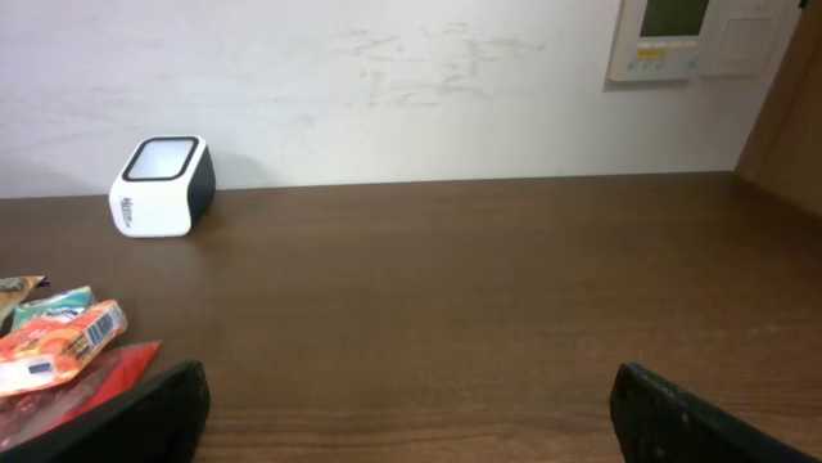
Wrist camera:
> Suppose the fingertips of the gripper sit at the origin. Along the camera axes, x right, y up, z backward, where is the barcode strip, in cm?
-21.0, -3.3, -18.9
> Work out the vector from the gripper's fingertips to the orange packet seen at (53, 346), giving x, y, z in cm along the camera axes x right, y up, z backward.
-21.3, -3.6, -15.4
